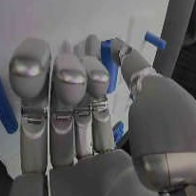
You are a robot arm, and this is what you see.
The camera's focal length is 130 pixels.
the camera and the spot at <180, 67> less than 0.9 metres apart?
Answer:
no
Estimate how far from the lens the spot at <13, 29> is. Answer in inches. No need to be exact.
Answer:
4 inches
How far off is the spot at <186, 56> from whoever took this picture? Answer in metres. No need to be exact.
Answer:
1.66 metres
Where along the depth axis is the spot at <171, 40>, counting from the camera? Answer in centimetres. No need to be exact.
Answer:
38 centimetres
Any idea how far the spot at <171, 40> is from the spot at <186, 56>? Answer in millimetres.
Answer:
1740 millimetres
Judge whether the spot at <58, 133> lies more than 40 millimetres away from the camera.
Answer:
yes
